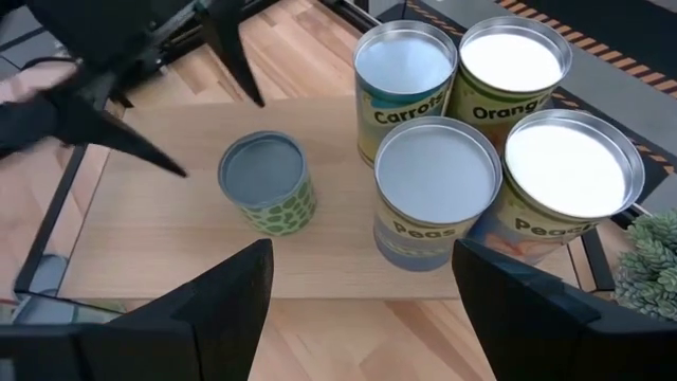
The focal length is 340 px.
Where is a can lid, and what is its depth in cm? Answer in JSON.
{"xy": [261, 167], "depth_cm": 25.1}
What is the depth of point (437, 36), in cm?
23.5
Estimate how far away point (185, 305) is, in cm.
6.3
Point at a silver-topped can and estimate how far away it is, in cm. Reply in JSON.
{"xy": [572, 160], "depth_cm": 18.9}
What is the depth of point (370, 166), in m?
0.311
